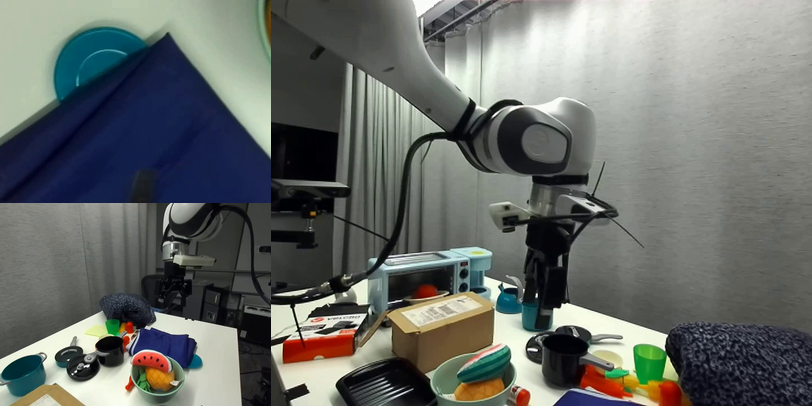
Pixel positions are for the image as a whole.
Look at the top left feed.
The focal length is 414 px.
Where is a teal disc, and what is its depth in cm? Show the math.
Pixel: (93, 60)
Edge pixels: (53, 77), (126, 31)
Span in the image = √((126 - 53)² + (77 - 31)²) = 86 px
Real span ≈ 8.0 cm
Distance = focal length · real span / span in the image = 414 · 8.0 / 86 = 38.5 cm
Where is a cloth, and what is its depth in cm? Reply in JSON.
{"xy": [184, 152], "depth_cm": 39.4}
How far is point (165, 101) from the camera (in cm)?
38.0
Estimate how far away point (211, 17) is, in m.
0.39
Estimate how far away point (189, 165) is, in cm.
39.7
